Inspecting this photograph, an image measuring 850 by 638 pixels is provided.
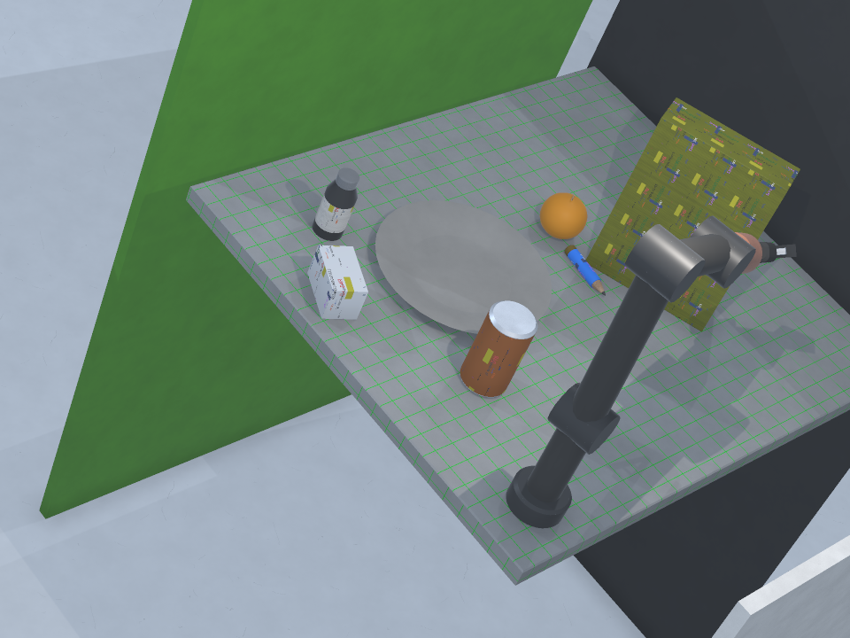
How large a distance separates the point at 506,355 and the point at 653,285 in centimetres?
41.5

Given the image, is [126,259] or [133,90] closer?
[126,259]

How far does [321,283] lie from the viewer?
255.0cm

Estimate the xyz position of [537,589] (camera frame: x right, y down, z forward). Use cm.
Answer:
(20.0, 47.8, 345.3)

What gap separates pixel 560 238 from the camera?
110.48 inches

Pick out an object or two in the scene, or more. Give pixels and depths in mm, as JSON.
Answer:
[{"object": "bottle", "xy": [336, 206], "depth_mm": 2615}, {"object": "plate", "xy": [459, 263], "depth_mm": 2708}]

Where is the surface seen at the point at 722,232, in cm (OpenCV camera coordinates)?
(34.5, -10.0, 226.2)

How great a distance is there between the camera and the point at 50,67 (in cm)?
400.3

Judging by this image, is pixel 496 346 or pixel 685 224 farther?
pixel 685 224

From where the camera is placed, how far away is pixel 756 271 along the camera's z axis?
9.577 ft

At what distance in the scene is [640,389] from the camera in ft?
8.709

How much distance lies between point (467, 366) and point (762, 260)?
0.404 metres

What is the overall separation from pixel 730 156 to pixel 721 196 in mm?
64

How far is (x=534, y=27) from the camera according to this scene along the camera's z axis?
308.6 cm

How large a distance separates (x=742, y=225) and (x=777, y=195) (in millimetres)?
74

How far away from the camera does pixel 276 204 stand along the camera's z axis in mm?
2676

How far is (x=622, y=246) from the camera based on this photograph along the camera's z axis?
9.053ft

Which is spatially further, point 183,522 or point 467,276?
point 183,522
